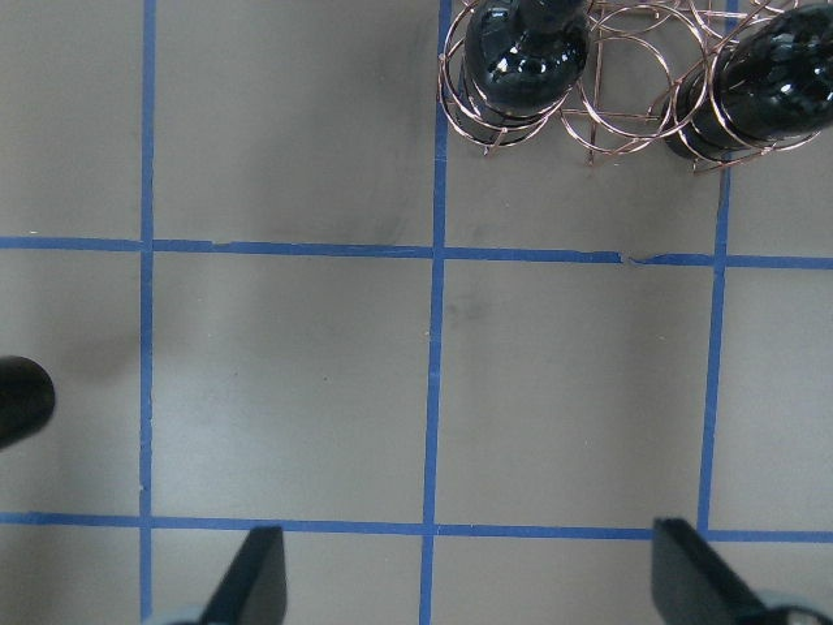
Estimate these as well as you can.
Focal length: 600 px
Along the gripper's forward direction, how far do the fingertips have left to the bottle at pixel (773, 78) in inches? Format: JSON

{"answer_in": 7.7}

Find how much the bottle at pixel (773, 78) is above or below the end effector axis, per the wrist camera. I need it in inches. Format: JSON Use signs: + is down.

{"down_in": -6.9}

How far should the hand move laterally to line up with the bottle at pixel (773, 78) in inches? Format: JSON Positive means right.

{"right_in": 7.4}

